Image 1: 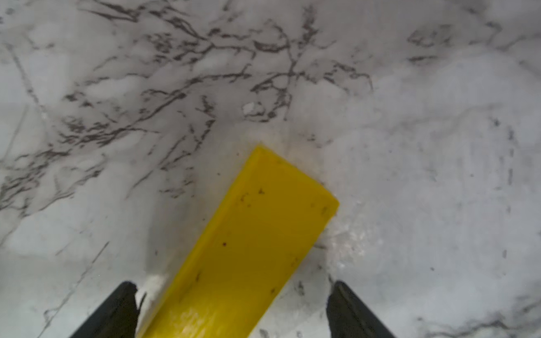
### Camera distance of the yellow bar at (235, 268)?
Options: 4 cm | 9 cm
9 cm

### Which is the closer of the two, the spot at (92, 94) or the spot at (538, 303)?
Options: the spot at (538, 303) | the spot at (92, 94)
the spot at (92, 94)

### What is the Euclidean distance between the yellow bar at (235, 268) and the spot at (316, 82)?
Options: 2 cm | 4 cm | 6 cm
6 cm

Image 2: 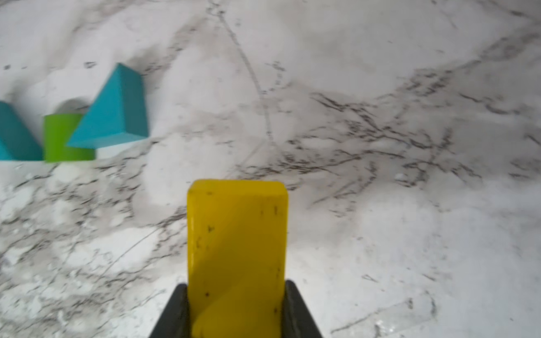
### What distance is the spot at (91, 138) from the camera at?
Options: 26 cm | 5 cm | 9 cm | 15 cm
15 cm

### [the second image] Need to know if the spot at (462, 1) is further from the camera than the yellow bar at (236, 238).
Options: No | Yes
Yes

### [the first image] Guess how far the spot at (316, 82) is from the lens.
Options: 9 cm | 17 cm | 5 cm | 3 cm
9 cm

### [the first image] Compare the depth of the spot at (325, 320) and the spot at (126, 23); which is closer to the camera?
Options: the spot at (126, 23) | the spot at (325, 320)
the spot at (126, 23)

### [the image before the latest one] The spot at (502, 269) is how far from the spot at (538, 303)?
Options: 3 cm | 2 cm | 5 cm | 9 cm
2 cm

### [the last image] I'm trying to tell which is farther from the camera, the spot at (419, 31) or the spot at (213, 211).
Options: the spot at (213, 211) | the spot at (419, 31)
the spot at (419, 31)

